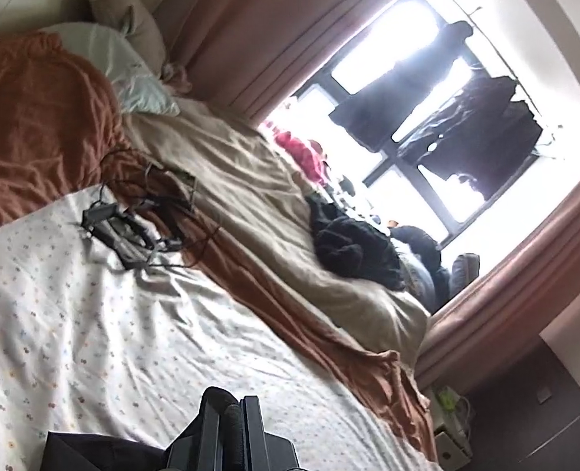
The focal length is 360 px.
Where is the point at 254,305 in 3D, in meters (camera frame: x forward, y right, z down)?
(0.775, -0.077, 0.152)

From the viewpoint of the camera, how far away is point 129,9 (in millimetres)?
854

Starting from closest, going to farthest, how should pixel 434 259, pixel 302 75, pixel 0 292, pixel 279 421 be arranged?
pixel 0 292, pixel 279 421, pixel 302 75, pixel 434 259

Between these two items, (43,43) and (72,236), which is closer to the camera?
(72,236)

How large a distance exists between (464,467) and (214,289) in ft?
5.848

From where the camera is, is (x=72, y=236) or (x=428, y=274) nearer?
(x=72, y=236)

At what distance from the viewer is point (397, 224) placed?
254.8 centimetres

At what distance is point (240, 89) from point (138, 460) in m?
1.385

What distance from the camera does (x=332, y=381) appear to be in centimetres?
79.1

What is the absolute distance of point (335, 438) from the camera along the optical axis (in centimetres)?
64.0

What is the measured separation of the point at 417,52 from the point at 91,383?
199.1 centimetres

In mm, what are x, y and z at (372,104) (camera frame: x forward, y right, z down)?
(1796, 445, -698)

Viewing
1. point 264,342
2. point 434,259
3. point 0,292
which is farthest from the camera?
point 434,259

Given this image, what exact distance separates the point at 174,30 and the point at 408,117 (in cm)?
128.3

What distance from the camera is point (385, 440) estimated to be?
78.5cm

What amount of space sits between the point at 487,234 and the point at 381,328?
1803 millimetres

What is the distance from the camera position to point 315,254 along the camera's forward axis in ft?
4.059

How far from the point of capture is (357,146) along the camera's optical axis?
2448 millimetres

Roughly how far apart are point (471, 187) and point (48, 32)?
7.242 feet

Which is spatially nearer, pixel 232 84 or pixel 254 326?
pixel 254 326

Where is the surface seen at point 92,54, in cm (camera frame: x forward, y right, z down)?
(71.1, -44.4, -47.2)

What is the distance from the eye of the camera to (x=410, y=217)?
261.4 cm

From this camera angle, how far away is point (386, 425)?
0.837m
